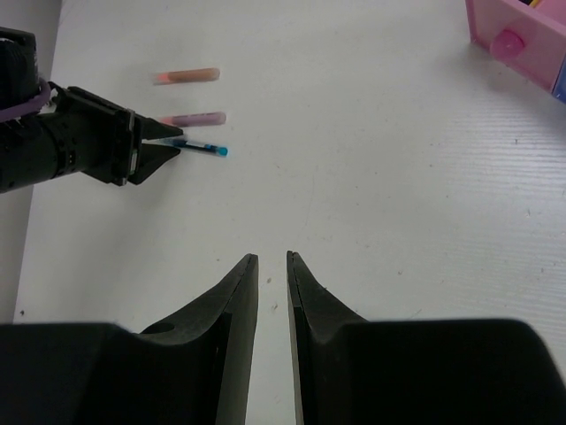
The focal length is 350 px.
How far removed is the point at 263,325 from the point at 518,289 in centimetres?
22.1

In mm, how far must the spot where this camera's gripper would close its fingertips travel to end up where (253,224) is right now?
219

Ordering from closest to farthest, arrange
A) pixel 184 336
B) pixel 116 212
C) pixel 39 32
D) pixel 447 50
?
1. pixel 184 336
2. pixel 447 50
3. pixel 116 212
4. pixel 39 32

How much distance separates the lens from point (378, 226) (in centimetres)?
29.9

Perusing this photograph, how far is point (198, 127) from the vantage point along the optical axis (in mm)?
421

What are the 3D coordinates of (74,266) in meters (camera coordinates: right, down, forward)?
(-0.321, 0.079, 0.530)

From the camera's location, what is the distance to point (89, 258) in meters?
0.511

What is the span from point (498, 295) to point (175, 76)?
0.422 m

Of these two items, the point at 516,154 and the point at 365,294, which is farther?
the point at 365,294

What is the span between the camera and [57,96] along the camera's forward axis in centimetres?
33.9

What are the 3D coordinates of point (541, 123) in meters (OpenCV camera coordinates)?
(0.183, -0.065, 0.246)

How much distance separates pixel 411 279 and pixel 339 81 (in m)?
0.192

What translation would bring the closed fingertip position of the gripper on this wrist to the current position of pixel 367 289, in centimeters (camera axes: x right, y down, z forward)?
(7.6, 4.4, 15.0)

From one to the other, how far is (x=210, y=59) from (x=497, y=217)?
0.352m

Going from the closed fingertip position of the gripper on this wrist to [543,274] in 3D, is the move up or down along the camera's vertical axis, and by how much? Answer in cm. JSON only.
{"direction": "down", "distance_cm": 2.1}

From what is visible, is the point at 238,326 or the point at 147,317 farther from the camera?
the point at 147,317

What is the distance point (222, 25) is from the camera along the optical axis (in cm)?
41.7

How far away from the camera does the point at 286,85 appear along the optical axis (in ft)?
1.185

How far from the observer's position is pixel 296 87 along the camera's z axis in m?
0.354

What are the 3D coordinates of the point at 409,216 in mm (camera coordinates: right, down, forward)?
(102, 1, 287)

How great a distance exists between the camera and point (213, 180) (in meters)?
0.401

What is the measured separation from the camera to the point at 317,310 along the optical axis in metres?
0.085

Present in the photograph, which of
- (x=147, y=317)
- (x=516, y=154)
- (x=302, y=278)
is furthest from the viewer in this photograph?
(x=147, y=317)

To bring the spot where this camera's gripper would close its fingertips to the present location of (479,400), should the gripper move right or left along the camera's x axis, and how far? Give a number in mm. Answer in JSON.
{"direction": "right", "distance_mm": 22}

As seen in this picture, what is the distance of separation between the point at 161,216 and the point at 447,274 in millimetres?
332

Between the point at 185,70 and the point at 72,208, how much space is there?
290mm

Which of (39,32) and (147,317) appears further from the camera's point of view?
(39,32)
